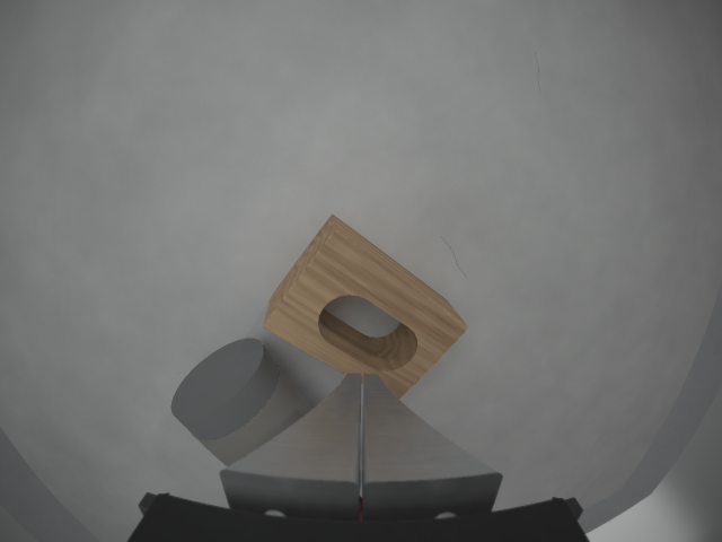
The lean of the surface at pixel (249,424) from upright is 59 deg.
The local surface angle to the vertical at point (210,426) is 90 deg.
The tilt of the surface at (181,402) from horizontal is 90 deg.
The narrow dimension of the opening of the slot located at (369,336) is 2.8 centimetres.
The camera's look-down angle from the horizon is 68 deg.
